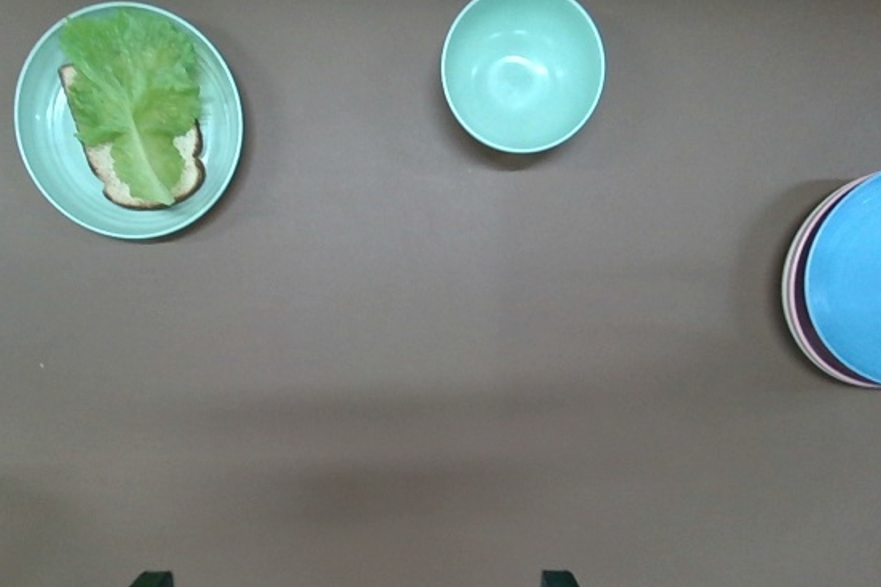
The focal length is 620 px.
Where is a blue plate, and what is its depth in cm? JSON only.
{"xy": [857, 256], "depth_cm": 56.7}
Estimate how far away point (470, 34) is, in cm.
51.5
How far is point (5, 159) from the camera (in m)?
0.563
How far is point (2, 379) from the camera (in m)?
0.590
